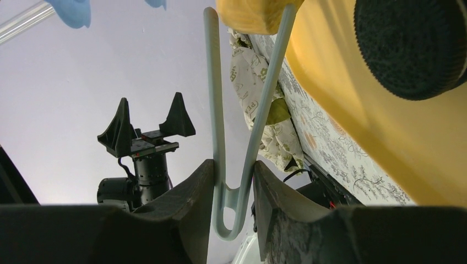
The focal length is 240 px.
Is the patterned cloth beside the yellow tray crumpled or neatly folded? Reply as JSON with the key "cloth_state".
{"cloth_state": "crumpled"}
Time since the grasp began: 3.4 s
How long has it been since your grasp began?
3.4 seconds
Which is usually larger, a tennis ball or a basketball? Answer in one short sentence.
A basketball is larger than a tennis ball.
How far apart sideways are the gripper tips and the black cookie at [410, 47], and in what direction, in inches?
2.2 in right
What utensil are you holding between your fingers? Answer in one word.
Tongs
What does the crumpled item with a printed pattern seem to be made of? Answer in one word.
Fabric
